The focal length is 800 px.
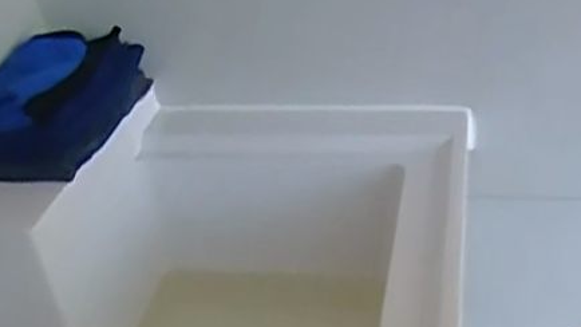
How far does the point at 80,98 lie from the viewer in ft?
2.55

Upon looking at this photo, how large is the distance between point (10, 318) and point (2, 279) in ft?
0.12

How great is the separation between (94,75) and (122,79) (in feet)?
0.16

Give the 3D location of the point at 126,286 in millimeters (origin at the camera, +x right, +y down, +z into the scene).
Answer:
(-177, 133, 886)

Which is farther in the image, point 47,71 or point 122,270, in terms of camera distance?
point 122,270

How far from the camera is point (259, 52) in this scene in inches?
32.76

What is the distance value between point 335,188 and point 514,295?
293 mm

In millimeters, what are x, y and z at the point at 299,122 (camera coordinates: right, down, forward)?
(10, -44, 863)

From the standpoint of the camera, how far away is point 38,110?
0.73m

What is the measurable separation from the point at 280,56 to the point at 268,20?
76 mm

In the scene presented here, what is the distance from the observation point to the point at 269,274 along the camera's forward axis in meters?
0.88

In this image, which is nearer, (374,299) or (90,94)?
(90,94)

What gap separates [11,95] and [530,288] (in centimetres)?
62.2

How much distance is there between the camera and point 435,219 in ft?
2.86

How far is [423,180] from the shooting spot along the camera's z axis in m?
0.83

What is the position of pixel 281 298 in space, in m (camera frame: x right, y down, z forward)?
(-0.009, 0.151, 0.897)

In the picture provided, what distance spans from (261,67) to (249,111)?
6.5 cm

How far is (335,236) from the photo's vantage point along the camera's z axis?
86.7 centimetres

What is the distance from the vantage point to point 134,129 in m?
0.88

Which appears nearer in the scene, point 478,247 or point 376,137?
point 376,137

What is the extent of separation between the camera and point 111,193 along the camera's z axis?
0.87 metres
